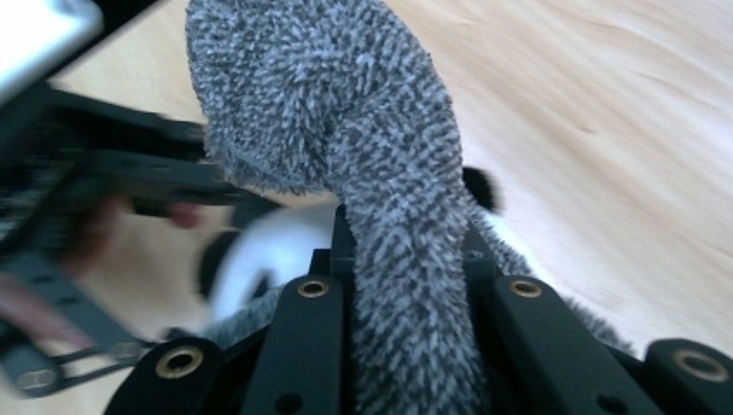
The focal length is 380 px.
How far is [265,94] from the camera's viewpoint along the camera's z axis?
95 millimetres

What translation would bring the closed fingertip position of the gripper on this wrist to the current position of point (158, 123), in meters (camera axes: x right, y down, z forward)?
(-0.092, -0.040, 0.038)

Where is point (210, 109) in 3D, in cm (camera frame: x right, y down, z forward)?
(-4.3, -2.7, 10.4)

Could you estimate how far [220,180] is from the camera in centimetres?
15.8

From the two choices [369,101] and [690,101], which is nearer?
[369,101]

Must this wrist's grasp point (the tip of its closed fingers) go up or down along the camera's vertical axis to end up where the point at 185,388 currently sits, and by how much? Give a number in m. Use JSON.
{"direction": "down", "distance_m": 0.019}

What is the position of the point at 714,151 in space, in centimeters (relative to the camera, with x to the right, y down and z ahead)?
(18.1, -2.9, 19.4)

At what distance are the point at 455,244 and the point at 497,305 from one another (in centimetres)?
1.4

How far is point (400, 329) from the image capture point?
69mm

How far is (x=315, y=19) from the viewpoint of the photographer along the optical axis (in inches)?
3.59

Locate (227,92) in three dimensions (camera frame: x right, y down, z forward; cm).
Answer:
(-3.6, -3.0, 9.8)

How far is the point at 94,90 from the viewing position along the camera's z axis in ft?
0.982

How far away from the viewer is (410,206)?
7.7 centimetres

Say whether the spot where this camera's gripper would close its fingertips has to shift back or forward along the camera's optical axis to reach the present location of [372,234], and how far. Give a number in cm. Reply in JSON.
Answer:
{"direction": "back", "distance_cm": 3.4}

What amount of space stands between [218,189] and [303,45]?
8.7 centimetres

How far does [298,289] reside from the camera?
0.247 feet

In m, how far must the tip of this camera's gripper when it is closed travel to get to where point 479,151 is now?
0.127

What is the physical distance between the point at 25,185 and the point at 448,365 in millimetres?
138

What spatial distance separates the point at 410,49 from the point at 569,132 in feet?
0.533

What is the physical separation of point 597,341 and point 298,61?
0.084 metres

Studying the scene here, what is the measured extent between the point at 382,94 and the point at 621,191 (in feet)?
0.565

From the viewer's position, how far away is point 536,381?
0.177 ft

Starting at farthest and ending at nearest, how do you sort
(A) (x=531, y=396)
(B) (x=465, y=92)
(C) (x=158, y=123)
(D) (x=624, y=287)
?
(B) (x=465, y=92) → (D) (x=624, y=287) → (C) (x=158, y=123) → (A) (x=531, y=396)

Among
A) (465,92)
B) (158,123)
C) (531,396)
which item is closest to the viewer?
(531,396)

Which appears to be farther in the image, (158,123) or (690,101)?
(690,101)

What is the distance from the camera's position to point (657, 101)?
0.682 ft
